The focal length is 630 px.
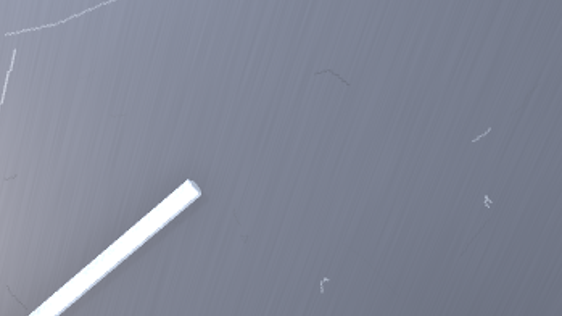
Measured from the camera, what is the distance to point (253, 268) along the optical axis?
13.5 centimetres

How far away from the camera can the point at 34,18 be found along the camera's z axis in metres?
0.116

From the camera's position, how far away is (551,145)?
13.3 centimetres

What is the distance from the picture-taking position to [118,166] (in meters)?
0.126

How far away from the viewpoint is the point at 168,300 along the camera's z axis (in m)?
0.136

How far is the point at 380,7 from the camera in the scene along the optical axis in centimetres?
12.1

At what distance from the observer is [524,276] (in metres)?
0.141

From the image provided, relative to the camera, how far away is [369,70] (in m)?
0.125
